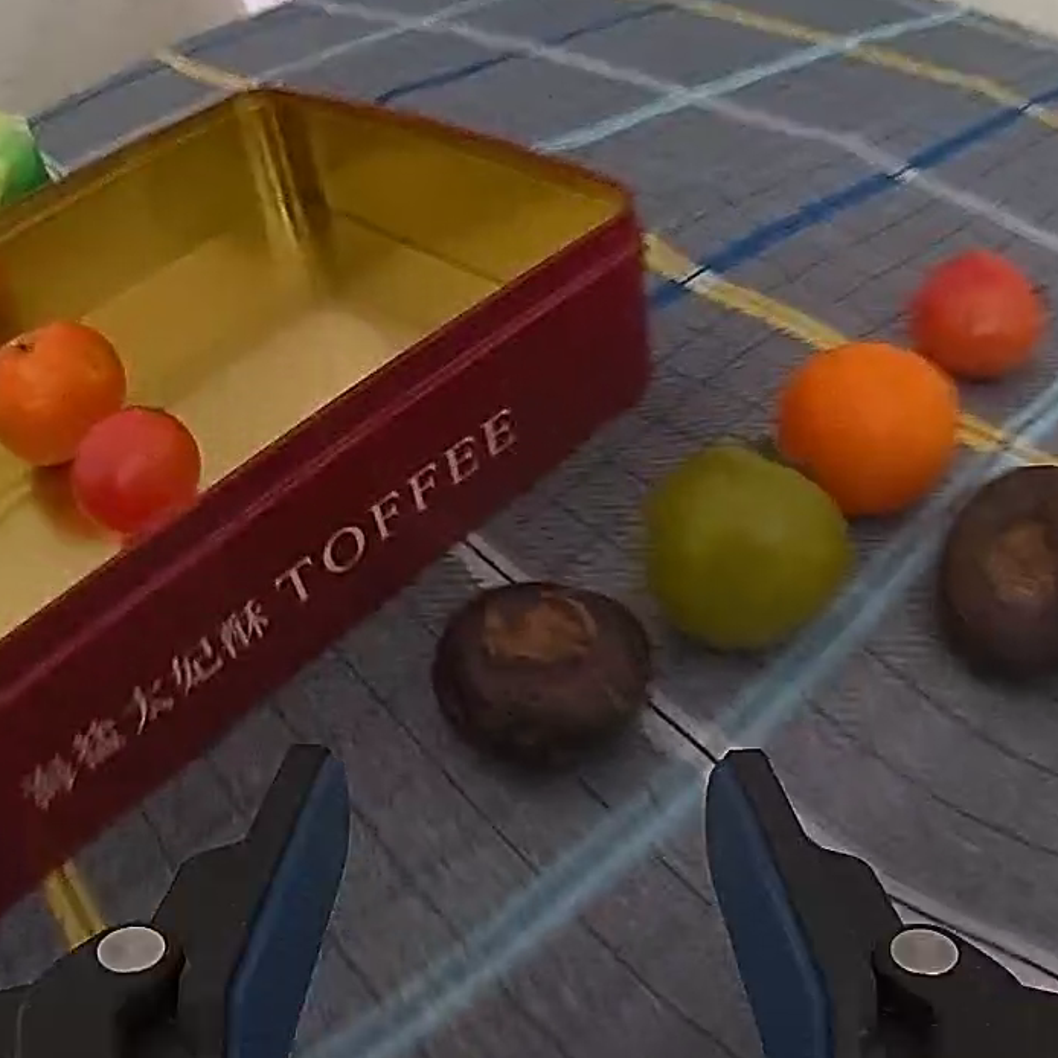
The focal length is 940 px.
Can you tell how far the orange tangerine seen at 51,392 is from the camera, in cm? 21.6 cm
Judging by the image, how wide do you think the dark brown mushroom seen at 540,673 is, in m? 0.036 m
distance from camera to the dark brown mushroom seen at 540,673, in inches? 5.9 in
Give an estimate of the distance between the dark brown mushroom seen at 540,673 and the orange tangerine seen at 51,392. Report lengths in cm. 15.0 cm
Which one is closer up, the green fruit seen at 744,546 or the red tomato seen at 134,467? The green fruit
